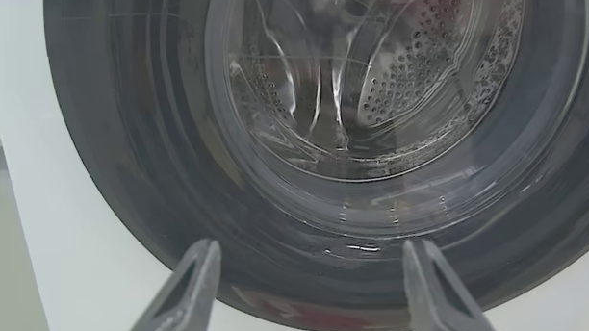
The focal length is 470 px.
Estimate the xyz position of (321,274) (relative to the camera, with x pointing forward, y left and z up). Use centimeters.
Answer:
(43.1, -2.6, -10.3)

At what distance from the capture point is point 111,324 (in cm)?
46.5

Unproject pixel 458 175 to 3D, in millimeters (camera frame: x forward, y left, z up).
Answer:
(457, -161, -10)

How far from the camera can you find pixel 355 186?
0.458m

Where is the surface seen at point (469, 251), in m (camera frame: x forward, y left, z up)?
(0.440, -0.169, -0.083)

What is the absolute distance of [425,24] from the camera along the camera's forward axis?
1.339 feet

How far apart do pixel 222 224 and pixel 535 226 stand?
0.953 feet

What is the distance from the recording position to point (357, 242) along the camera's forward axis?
1.446 feet

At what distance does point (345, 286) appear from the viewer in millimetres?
433

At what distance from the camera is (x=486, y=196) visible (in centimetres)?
44.7

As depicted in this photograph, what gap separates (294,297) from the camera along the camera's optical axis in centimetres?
42.7

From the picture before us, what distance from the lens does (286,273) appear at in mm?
425

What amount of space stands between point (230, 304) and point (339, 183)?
0.509 feet

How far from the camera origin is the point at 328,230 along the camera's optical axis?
438 millimetres
